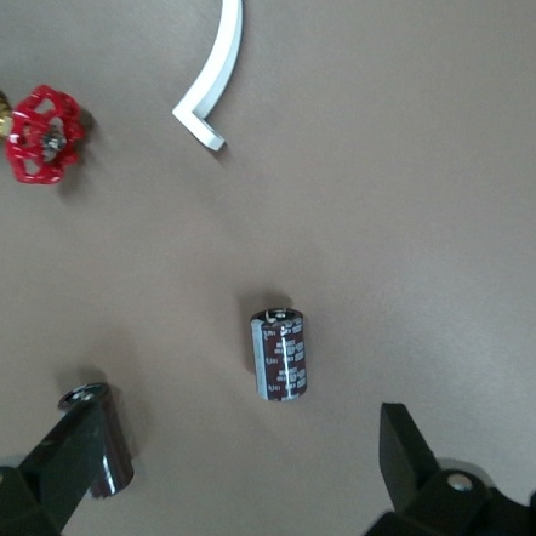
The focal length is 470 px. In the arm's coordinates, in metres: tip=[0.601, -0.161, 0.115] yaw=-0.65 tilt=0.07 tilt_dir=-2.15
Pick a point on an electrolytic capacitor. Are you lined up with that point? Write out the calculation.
Electrolytic capacitor: pixel (275, 329)
Going straight down, the gripper lands at: (251, 333)
Offset right in the image ≈ 0.013 m
Offset up in the image ≈ 0.004 m
Image right, in the arm's axes = (cos(yaw), sin(yaw)) = (cos(-0.65), sin(-0.65)) = (0.796, -0.605)
Image up, in the arm's axes = (-sin(yaw), cos(yaw)) = (0.605, 0.796)
Move = offset right * image right + offset up * image up = 0.013 * (0.796, -0.605) + 0.004 * (0.605, 0.796) = (0.013, -0.005) m
New position = tip + move = (0.601, -0.161) + (0.013, -0.005) = (0.614, -0.166) m
Length of the move = sqrt(0.013^2 + (-0.005)^2) = 0.014 m
Lined up (within 0.02 m)? 0.014 < 0.02, so yes
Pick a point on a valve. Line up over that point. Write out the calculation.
Valve: pixel (41, 130)
Going straight down, the gripper lands at: (251, 333)
Offset right in the image ≈ -0.098 m
Offset up in the image ≈ 0.111 m
Image right, in the arm's axes = (cos(yaw), sin(yaw)) = (cos(-0.65), sin(-0.65)) = (0.796, -0.605)
Image up, in the arm's axes = (-sin(yaw), cos(yaw)) = (0.605, 0.796)
Move = offset right * image right + offset up * image up = -0.098 * (0.796, -0.605) + 0.111 * (0.605, 0.796) = (-0.011, 0.148) m
New position = tip + move = (0.601, -0.161) + (-0.011, 0.148) = (0.590, -0.013) m
Length of the move = sqrt((-0.011)^2 + 0.148^2) = 0.148 m
Already lined up (within 0.02 m)? 0.148 >= 0.02, so no
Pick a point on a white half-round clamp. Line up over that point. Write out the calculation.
White half-round clamp: pixel (209, 86)
Going straight down, the gripper lands at: (251, 333)
Offset right in the image ≈ -0.018 m
Offset up in the image ≈ 0.133 m
Image right, in the arm's axes = (cos(yaw), sin(yaw)) = (cos(-0.65), sin(-0.65)) = (0.796, -0.605)
Image up, in the arm's axes = (-sin(yaw), cos(yaw)) = (0.605, 0.796)
Move = offset right * image right + offset up * image up = -0.018 * (0.796, -0.605) + 0.133 * (0.605, 0.796) = (0.066, 0.117) m
New position = tip + move = (0.601, -0.161) + (0.066, 0.117) = (0.667, -0.044) m
Length of the move = sqrt(0.066^2 + 0.117^2) = 0.134 m
Already lined up (within 0.02 m)? 0.134 >= 0.02, so no
